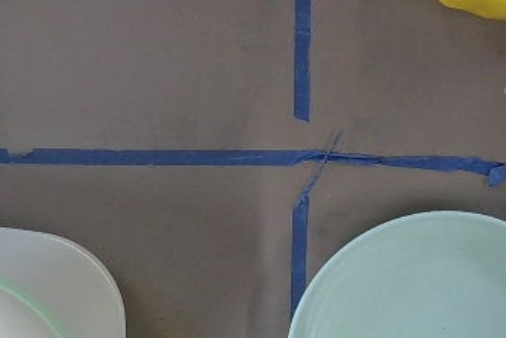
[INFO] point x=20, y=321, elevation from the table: 0.164m
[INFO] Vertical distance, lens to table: 0.455m
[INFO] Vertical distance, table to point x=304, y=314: 0.022m
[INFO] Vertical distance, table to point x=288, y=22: 0.000m
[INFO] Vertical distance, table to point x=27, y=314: 0.159m
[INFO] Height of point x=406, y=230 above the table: 0.017m
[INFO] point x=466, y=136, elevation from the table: 0.000m
